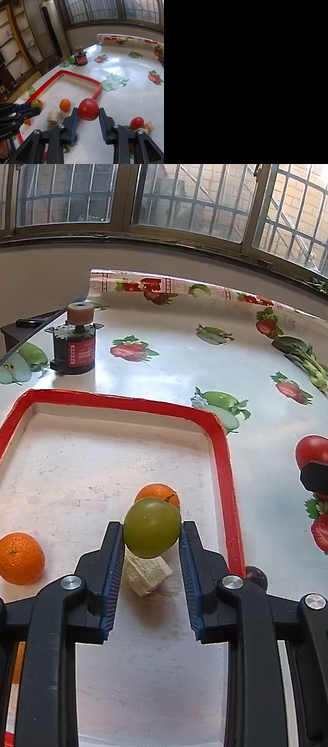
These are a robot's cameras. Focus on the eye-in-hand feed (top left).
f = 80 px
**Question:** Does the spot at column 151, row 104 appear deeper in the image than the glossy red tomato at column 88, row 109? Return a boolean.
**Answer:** True

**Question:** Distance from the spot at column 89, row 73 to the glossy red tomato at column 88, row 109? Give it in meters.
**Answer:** That's roughly 0.247 meters.

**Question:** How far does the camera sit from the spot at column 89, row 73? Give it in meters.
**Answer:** Estimated at 0.342 meters.

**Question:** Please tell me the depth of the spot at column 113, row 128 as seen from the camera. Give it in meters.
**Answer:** Roughly 0.069 meters from the viewpoint.

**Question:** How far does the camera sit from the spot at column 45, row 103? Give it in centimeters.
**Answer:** It's 27.6 centimeters away.

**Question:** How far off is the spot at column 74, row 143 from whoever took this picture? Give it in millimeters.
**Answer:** Estimated at 160 millimeters.

